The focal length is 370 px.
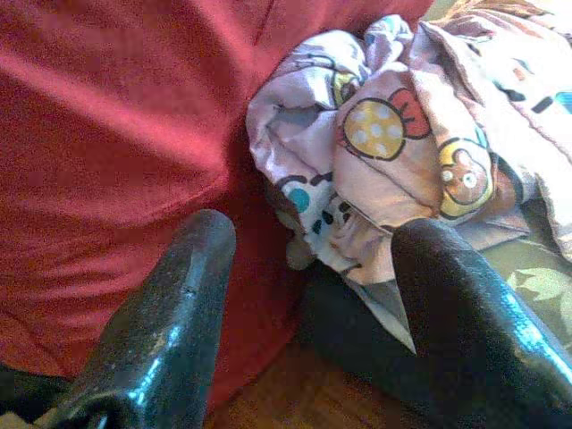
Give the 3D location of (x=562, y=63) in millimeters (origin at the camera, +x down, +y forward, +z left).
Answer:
(-255, 595, -462)

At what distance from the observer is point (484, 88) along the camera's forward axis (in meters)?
0.351

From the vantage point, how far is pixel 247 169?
426 mm

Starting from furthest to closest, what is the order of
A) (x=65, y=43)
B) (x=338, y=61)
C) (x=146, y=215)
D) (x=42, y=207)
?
(x=338, y=61) > (x=146, y=215) > (x=42, y=207) > (x=65, y=43)

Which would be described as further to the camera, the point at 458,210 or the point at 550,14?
the point at 550,14

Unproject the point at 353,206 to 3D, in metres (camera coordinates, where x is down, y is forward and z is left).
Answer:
(-0.008, 0.355, -0.065)

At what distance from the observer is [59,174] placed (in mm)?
214

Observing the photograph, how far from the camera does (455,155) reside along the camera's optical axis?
305 mm

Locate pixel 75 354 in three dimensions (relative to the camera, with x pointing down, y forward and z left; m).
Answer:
(0.135, 0.345, 0.207)

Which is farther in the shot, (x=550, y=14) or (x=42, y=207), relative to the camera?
(x=550, y=14)

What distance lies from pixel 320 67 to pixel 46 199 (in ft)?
0.977

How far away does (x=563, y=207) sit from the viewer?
0.330m

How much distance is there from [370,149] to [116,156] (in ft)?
0.747

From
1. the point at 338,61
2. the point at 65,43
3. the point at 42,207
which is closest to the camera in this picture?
the point at 65,43

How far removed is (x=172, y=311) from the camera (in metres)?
0.061

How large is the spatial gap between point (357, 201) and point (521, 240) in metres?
0.169

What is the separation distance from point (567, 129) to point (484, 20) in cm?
50.0

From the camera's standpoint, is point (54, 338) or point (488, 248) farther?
point (488, 248)

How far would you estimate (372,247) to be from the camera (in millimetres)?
369

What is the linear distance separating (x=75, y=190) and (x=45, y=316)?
13.5 cm

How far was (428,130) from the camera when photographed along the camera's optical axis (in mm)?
333

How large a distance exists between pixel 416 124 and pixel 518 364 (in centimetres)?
31.8

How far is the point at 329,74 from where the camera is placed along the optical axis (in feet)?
1.299
